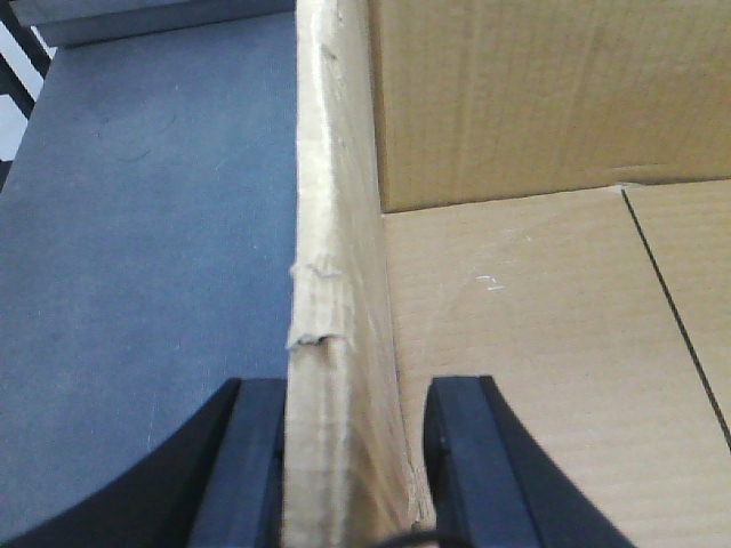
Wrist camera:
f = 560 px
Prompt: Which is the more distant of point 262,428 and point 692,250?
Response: point 692,250

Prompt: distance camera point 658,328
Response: 296 millimetres

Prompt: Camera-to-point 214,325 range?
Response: 538 millimetres

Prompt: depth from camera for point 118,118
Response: 759 millimetres

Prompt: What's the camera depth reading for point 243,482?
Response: 76 millimetres

